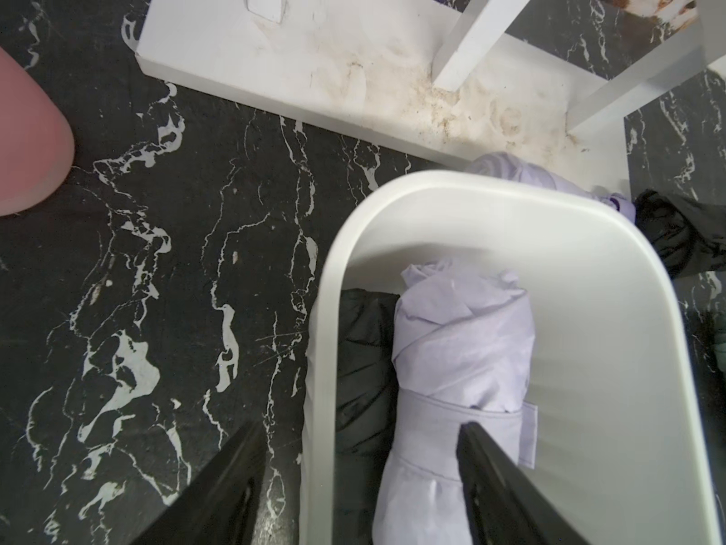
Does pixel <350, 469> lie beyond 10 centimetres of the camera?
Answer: Yes
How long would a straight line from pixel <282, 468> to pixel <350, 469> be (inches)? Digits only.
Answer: 2.7
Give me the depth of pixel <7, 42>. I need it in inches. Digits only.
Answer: 7.5
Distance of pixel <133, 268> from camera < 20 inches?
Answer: Yes
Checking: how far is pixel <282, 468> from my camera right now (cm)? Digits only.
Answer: 20.0
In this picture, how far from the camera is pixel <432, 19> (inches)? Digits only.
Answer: 11.0
